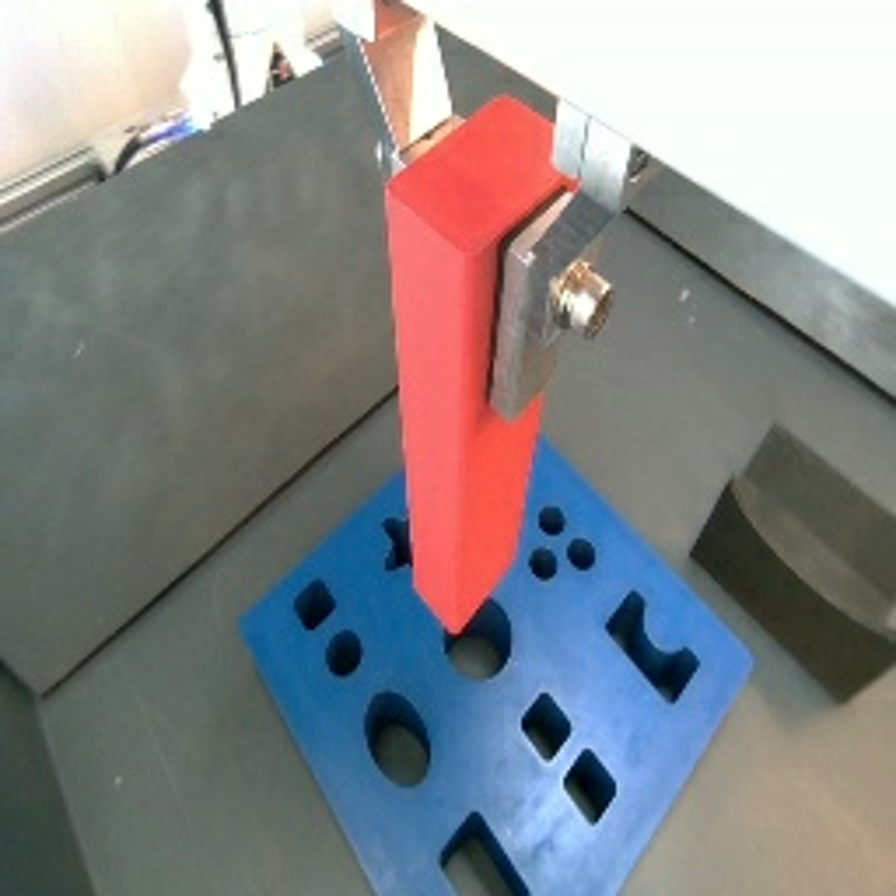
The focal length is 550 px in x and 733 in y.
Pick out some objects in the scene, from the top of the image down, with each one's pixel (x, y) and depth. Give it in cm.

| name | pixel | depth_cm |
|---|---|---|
| black curved block | [792, 540] | 41.9 |
| blue board with holes | [540, 747] | 35.1 |

